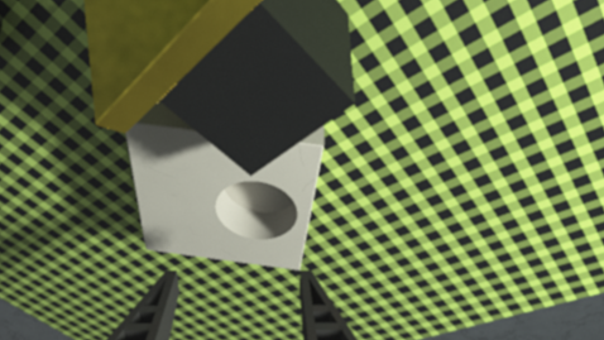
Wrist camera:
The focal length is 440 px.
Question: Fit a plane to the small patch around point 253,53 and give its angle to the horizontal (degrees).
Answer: about 0°

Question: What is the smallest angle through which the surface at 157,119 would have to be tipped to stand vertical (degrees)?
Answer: about 2°

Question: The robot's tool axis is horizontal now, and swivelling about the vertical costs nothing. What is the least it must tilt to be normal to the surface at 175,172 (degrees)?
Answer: about 90°

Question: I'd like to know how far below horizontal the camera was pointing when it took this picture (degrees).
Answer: about 50°

